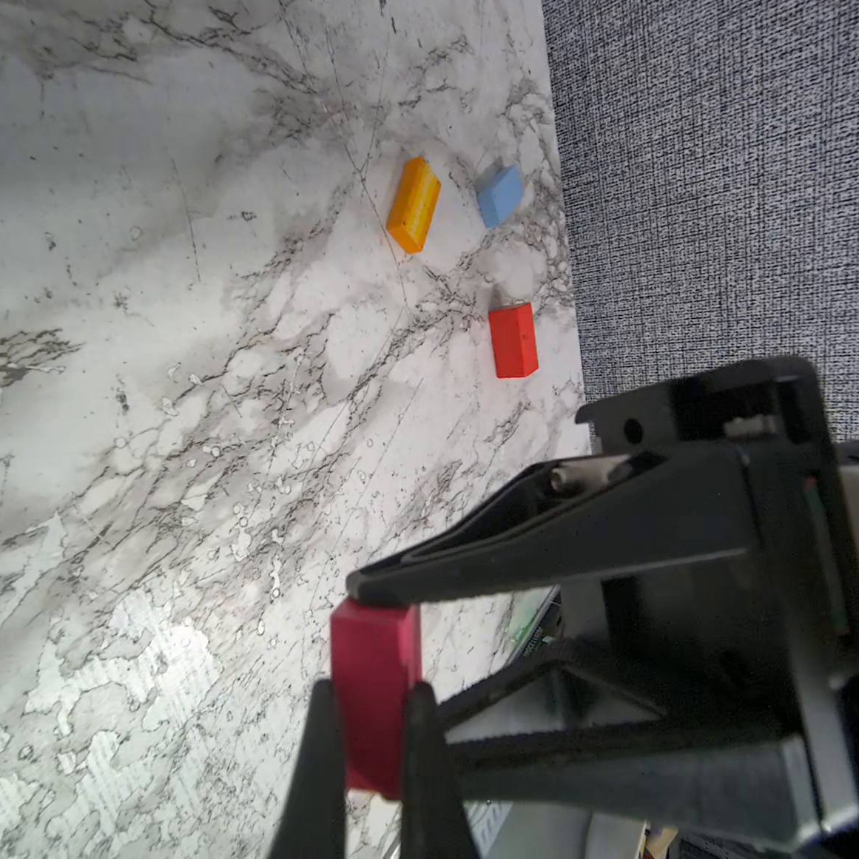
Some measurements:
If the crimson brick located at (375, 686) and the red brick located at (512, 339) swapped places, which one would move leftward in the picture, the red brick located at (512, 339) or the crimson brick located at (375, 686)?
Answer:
The red brick.
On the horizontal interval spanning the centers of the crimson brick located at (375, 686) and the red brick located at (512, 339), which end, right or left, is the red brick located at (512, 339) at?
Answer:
Right.
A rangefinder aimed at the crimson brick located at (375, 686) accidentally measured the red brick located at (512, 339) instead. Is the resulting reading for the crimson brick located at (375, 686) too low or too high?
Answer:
Too high.
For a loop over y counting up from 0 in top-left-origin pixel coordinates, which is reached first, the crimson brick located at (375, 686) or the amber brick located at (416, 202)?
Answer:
The amber brick.
